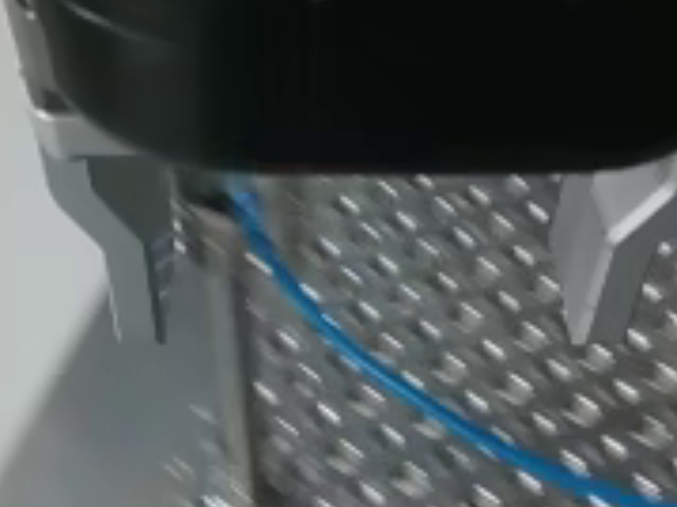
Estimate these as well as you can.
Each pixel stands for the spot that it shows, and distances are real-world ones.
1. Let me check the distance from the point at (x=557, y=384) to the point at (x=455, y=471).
43 millimeters
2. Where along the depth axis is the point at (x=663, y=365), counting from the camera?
354 millimeters
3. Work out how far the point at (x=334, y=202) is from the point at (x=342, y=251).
22 millimeters
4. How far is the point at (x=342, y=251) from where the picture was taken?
379 millimeters
